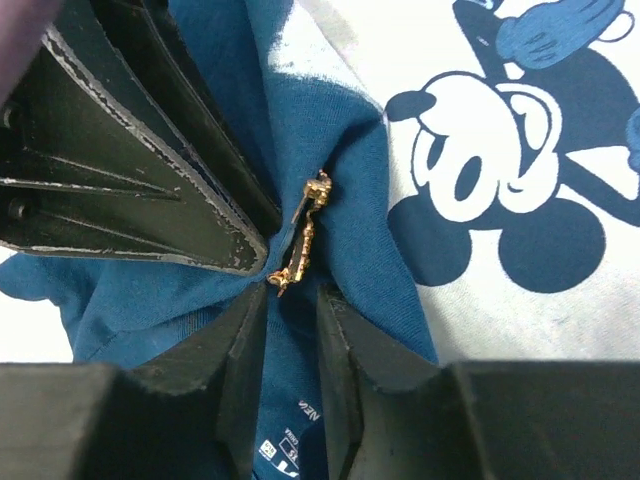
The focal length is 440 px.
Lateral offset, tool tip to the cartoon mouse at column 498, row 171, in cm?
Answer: Approximately 6.0cm to the right.
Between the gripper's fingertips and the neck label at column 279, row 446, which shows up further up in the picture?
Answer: The gripper's fingertips are further up in the picture.
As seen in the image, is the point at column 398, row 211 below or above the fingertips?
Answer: In the image, the point at column 398, row 211 is above the fingertips.
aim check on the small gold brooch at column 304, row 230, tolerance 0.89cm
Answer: no
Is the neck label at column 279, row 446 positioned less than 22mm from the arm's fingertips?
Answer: no
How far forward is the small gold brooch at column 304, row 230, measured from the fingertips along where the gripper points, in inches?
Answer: About 0.4in.
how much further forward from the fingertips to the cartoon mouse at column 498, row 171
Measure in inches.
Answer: Approximately 0.5in.
